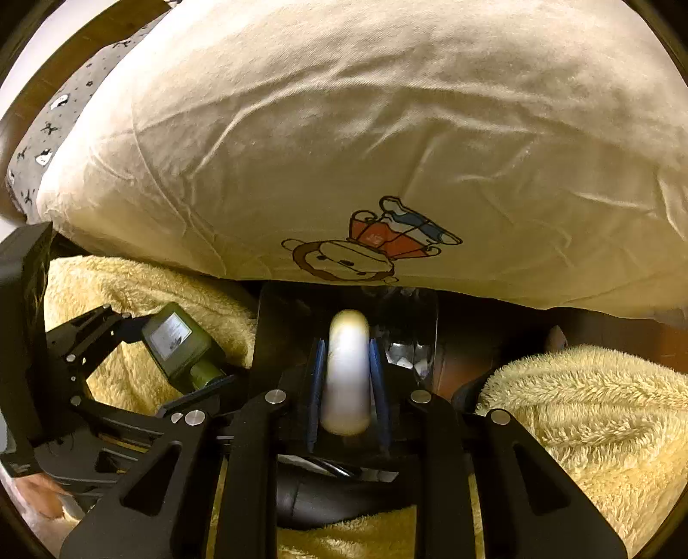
When the point at (384, 297) and the point at (251, 234) are compared by distance to the camera, the closer is the point at (251, 234).
The point at (173, 335) sits 13.7 cm from the camera.
The z-distance from the camera to the point at (538, 430) is 16.5 cm.
Taking the point at (507, 289) as the reference, the point at (219, 270) is farther away by 8.2 cm.
The point at (547, 394) appears at a camera distance of 17.6 cm.
